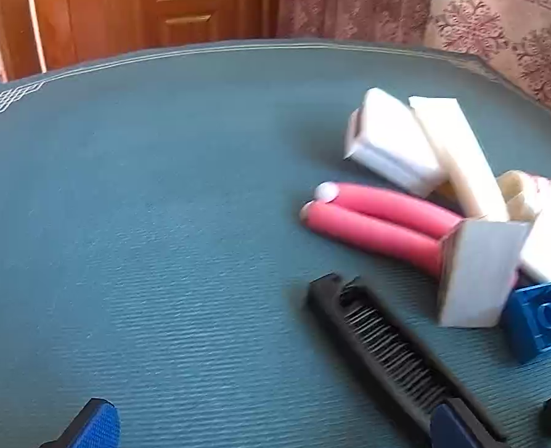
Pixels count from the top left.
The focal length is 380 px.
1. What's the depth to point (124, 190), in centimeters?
23.3 centimeters
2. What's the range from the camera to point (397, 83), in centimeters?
39.3 centimeters
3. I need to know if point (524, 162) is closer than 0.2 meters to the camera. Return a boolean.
false
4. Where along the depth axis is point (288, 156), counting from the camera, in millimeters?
262 millimeters
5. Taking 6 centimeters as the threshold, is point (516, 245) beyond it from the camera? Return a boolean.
true
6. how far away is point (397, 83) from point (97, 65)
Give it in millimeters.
391 millimeters
